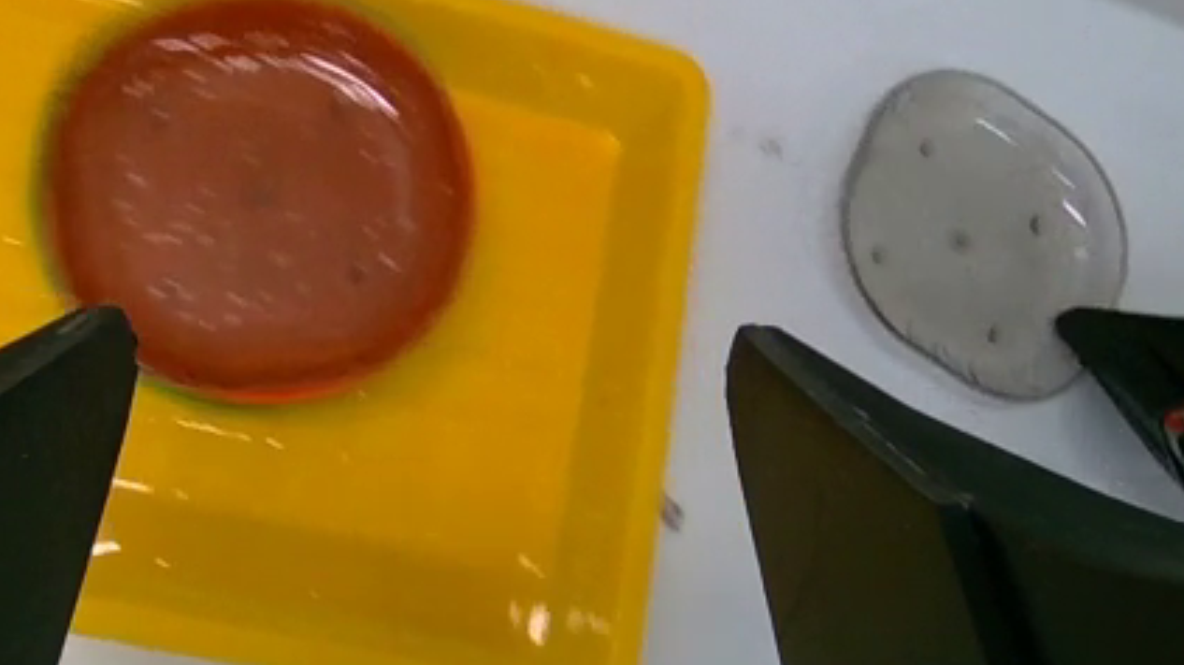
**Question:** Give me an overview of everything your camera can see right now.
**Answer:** A shiny reddish round object sits over a yellow tray on the left. To the right, a clear, roughly round object with several small dark spots lies on a white surface. Dark gripper fingers reach in from the left and right edges, and another dark pointed item touches the clear object.

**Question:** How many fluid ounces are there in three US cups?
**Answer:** There are 24 US fluid ounces in three US cups.

**Question:** Could a parallel gripper set to 86 mm close around the object at (259,195)? Answer yes or no.
**Answer:** No.

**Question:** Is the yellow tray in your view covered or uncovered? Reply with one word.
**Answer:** Uncovered

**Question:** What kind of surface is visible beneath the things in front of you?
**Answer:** They are on a plain white surface with a few small dark marks.

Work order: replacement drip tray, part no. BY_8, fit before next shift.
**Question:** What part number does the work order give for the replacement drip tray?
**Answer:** The work order gives part number BY_8.

